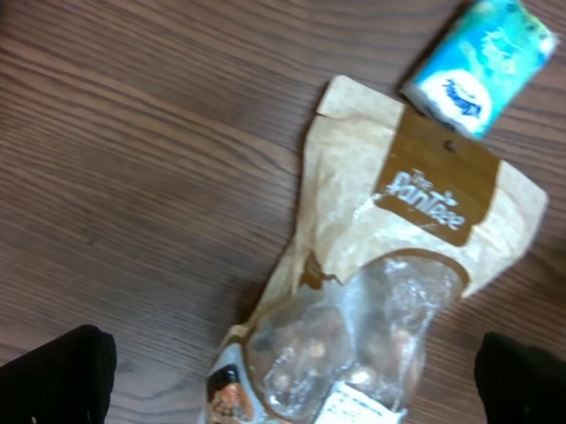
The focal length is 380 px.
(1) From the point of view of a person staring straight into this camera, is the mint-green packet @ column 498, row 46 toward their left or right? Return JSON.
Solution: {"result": "left"}
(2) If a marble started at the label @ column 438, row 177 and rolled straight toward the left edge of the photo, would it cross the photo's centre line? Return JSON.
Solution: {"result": "yes"}
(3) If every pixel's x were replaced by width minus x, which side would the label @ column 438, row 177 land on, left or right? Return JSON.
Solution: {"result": "left"}
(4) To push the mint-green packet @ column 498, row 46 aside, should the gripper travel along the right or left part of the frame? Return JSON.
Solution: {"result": "right"}
